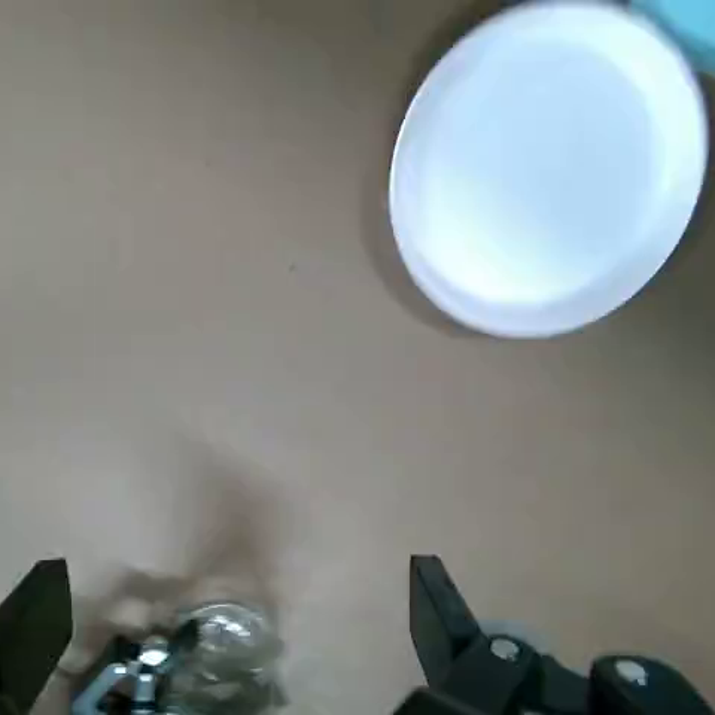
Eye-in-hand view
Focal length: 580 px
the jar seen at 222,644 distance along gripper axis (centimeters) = 28
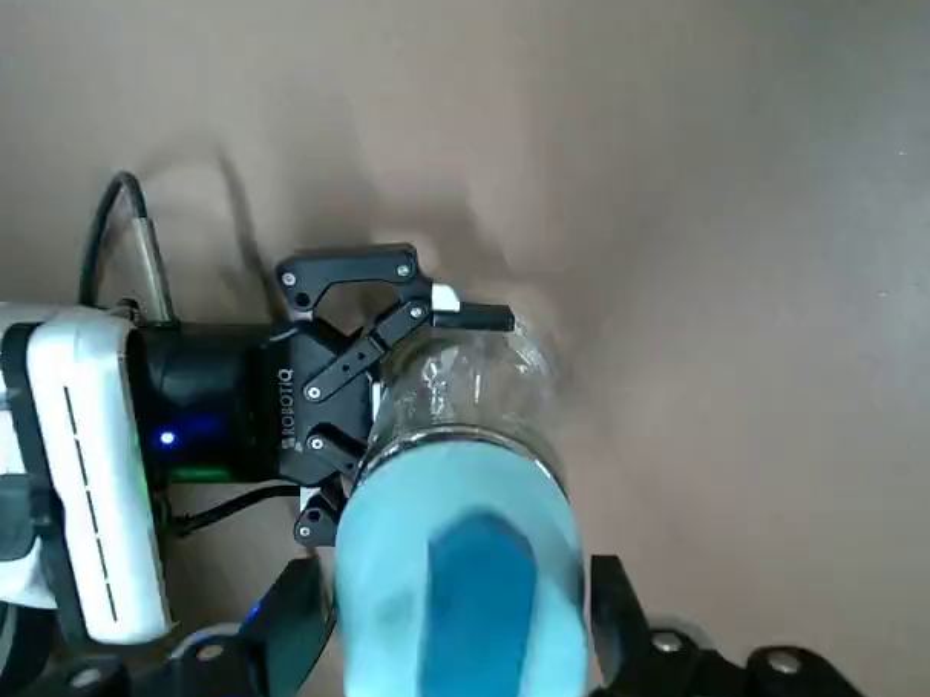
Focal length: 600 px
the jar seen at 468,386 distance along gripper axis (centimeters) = 5
